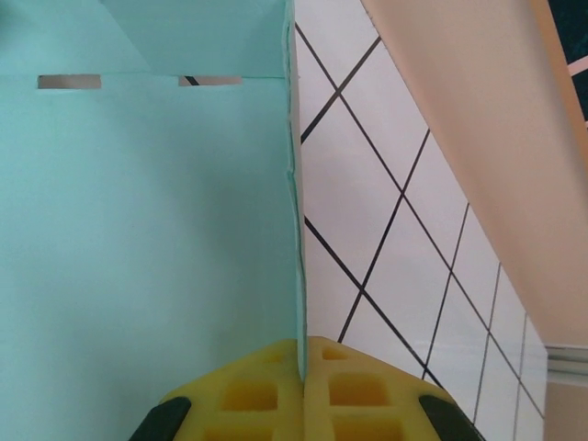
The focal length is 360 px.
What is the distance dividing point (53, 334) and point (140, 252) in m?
0.04

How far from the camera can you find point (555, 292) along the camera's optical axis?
469 millimetres

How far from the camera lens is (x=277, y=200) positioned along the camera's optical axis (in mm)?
195

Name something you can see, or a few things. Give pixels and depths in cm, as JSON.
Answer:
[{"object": "pale aqua creased-card paper box", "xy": [138, 230], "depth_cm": 15.7}]

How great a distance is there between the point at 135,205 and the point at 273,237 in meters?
0.07

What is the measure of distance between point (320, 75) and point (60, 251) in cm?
19.3

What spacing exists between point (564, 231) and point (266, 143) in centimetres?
38.2

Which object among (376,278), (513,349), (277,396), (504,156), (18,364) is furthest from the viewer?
(513,349)

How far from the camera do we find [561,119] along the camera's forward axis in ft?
1.08

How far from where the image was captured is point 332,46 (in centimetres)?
26.5

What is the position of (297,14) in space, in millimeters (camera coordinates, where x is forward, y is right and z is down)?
(244, 2, -142)

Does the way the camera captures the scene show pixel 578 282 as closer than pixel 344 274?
No

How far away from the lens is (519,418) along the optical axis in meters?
0.41

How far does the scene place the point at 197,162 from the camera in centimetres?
17.9

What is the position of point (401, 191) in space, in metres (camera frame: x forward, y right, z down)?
(0.303, 0.090, -0.027)

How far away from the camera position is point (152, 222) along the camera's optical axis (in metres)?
0.16

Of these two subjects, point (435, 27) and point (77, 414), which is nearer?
point (77, 414)

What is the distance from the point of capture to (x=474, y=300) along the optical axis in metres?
0.37
